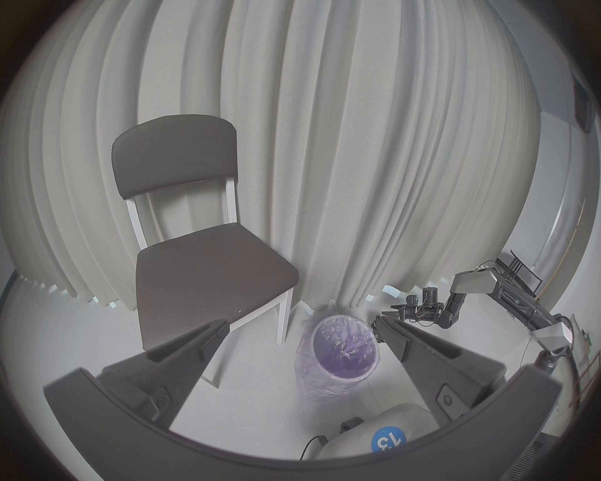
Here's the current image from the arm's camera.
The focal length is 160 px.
Is distance camera to the spot at (234,230) smaller than 0.93 metres?
Answer: yep
Find how much deeper the spot at (335,317) is than the spot at (267,134) in this image. Tell me briefly.
Answer: Close to 0.130 metres.
Would the spot at (373,356) be more than 0.9 metres from the camera in this shot?
Answer: nope
ok so the spot at (395,201) and the spot at (383,291), which one is further away from the camera in this shot
Answer in a sentence.
Answer: The spot at (383,291) is farther.
what's the real distance the spot at (234,230) to the spot at (373,356)
Tell me briefly.
Answer: Looks like 0.632 metres.
What distance is there between the spot at (395,201) and the spot at (335,317)? Tell me briefly.
Answer: Looks like 0.460 metres.
